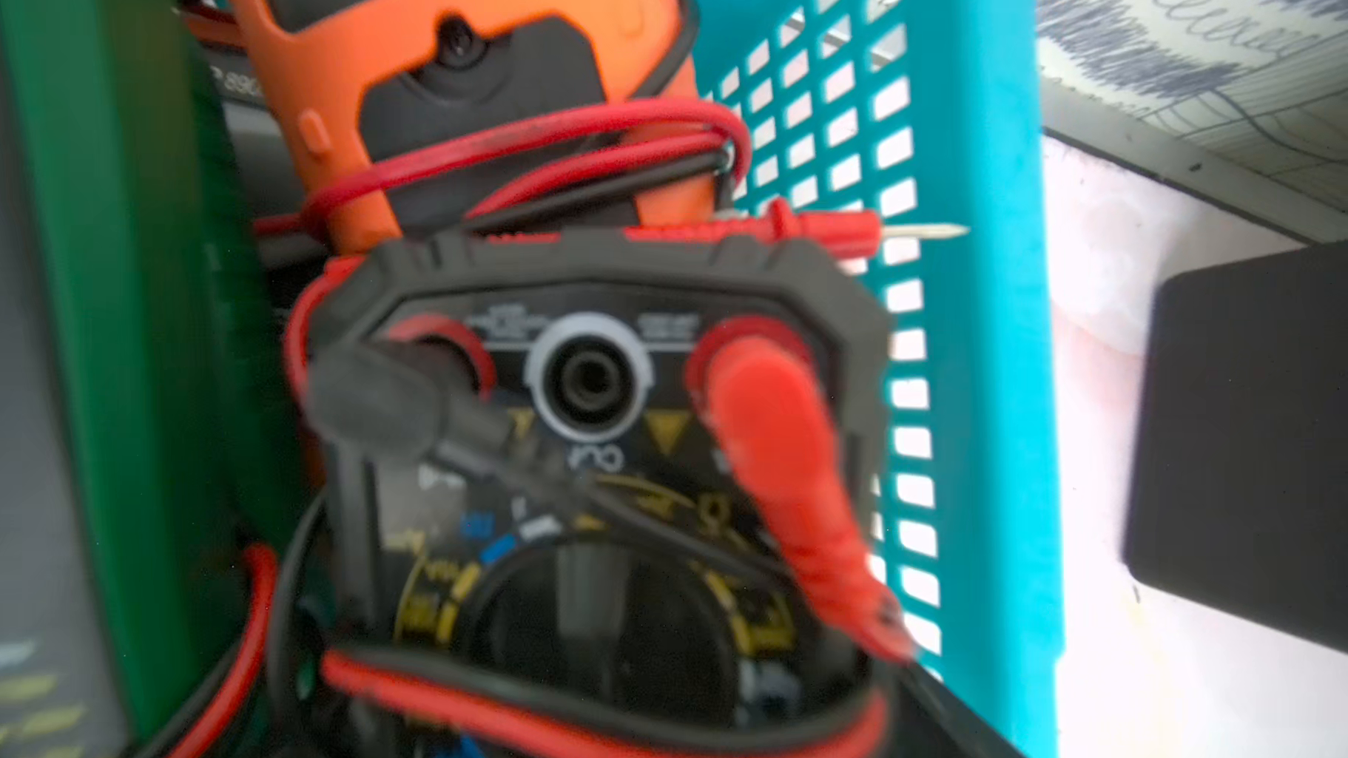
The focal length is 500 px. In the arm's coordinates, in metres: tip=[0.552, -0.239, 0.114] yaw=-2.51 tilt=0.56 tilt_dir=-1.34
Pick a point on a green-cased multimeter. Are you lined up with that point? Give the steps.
Green-cased multimeter: at (112, 443)
Going straight down, the gripper lands at: (569, 550)
Error right in the picture ≈ -0.066 m
Error up in the picture ≈ 0.044 m
Picture right, in the arm's axes = (cos(yaw), sin(yaw)) = (cos(-2.51), sin(-2.51)) = (-0.807, -0.590)
Picture up, in the arm's axes = (-sin(yaw), cos(yaw)) = (0.590, -0.807)
Move = error right × picture right + error up × picture up = -0.066 × (-0.807, -0.590) + 0.044 × (0.590, -0.807) = (0.079, 0.003) m
Target = tip + move = (0.552, -0.239) + (0.079, 0.003) = (0.631, -0.236) m
Distance to move = √(0.079² + 0.003²) = 0.079 m
Lined up (within 0.02 m)? 0.079 ≥ 0.02, so no
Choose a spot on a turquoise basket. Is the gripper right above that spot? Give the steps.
Turquoise basket: at (871, 67)
Going straight down, the gripper lands at: (569, 550)
Error right in the picture ≈ 0.061 m
Error up in the picture ≈ 0.124 m
Picture right, in the arm's axes = (cos(yaw), sin(yaw)) = (cos(-2.51), sin(-2.51)) = (-0.807, -0.590)
Picture up, in the arm's axes = (-sin(yaw), cos(yaw)) = (0.590, -0.807)
Move = error right × picture right + error up × picture up = 0.061 × (-0.807, -0.590) + 0.124 × (0.590, -0.807) = (0.024, -0.136) m
Target = tip + move = (0.552, -0.239) + (0.024, -0.136) = (0.576, -0.375) m
Distance to move = √(0.024² + (-0.136)²) = 0.138 m
Lined up (within 0.02 m)? 0.138 ≥ 0.02, so no
